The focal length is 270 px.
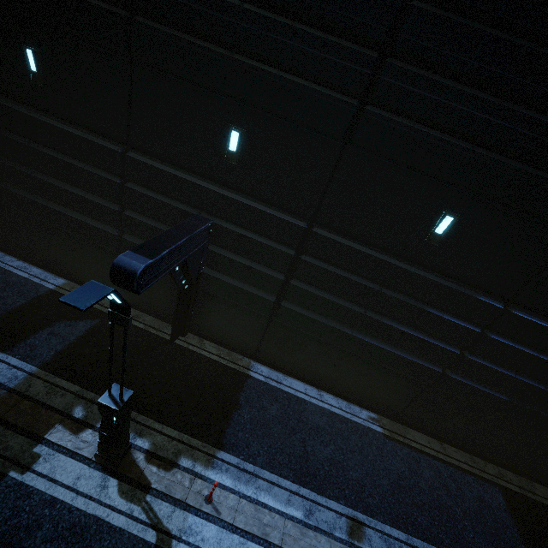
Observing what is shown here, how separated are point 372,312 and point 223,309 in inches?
205

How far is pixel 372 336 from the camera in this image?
357 inches

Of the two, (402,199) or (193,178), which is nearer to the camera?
(402,199)

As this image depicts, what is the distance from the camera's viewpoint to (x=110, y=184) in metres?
8.73

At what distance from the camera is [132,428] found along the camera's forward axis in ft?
24.7

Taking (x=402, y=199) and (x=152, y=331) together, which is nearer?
(x=402, y=199)

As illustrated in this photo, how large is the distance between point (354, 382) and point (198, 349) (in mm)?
6064

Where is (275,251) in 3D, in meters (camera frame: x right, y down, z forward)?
(0.04, -0.70, 8.47)

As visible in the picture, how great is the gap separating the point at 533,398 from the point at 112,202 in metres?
15.1

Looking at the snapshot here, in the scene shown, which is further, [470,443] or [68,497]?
[470,443]

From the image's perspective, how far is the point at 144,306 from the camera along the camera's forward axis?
36.4ft

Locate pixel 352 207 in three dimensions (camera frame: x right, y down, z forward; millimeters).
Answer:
(2171, -1839, 7594)

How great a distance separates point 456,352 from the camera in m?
8.62

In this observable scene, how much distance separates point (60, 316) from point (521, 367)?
15196mm

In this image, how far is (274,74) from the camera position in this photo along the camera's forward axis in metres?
6.46

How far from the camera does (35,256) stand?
36.8 ft

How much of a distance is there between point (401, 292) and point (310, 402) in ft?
17.0

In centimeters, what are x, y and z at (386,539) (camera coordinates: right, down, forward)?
(300, 707, 729)

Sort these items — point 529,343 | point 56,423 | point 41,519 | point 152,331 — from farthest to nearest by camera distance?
point 152,331
point 529,343
point 56,423
point 41,519

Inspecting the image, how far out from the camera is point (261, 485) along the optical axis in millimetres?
7383

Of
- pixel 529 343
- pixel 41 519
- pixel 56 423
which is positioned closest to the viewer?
pixel 41 519

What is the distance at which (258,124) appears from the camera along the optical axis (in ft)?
23.6

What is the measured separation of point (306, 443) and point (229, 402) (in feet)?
9.09
